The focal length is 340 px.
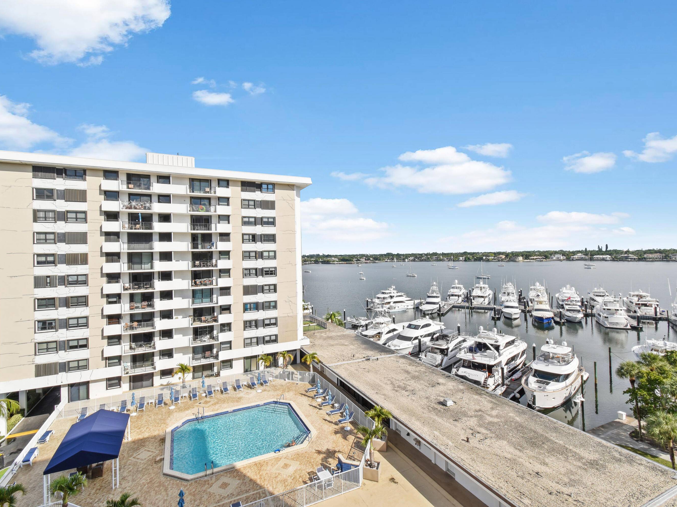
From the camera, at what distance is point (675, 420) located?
19854 mm

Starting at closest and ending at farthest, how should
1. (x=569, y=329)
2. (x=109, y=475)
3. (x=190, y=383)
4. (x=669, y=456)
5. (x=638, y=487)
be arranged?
1. (x=638, y=487)
2. (x=109, y=475)
3. (x=669, y=456)
4. (x=190, y=383)
5. (x=569, y=329)

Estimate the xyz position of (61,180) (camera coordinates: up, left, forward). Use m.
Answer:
(5.98, 22.76, 26.99)

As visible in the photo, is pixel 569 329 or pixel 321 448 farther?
pixel 569 329

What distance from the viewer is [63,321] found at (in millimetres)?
26863

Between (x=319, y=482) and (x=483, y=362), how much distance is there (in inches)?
976

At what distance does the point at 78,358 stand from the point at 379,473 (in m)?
25.5

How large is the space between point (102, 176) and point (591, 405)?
51.7m

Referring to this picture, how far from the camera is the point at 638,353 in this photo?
46667 mm

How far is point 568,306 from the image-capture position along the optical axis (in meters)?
73.8

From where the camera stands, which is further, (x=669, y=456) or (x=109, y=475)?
(x=669, y=456)

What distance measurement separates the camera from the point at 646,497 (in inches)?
568

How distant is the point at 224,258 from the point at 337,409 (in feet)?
57.9

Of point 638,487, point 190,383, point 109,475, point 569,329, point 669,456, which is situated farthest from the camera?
point 569,329

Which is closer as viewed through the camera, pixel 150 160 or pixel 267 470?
pixel 267 470

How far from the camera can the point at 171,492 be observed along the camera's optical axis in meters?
16.8

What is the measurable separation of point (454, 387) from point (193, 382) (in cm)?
2332

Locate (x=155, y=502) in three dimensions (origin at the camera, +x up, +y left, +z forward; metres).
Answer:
(-12.04, 8.83, 16.03)

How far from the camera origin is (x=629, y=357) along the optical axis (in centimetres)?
5143

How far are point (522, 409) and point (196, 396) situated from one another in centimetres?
2475

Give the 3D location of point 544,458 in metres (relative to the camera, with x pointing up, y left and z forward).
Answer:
(-10.09, -10.07, 17.05)

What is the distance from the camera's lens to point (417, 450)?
2113cm

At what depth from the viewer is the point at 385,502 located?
16.5 metres
